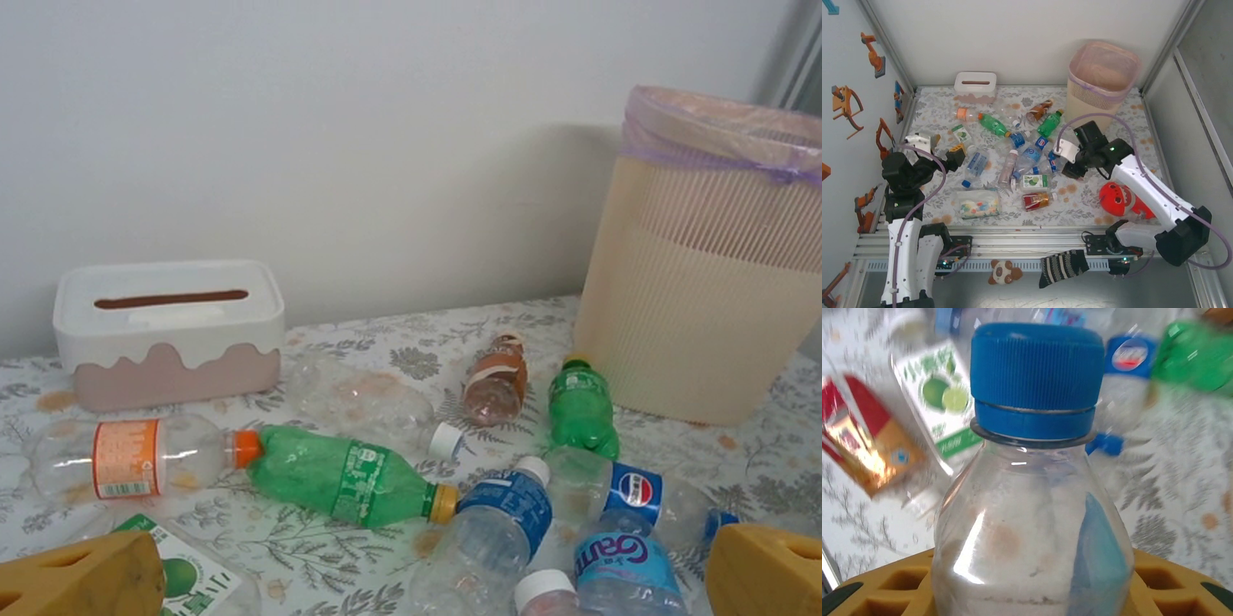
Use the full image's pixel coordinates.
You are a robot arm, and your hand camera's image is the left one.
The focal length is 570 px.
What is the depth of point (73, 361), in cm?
46.5
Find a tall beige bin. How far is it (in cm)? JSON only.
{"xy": [732, 289], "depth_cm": 52.4}
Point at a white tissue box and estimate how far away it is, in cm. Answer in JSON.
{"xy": [170, 346], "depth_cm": 48.8}
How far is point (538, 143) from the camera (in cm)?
74.0
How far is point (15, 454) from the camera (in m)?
0.456
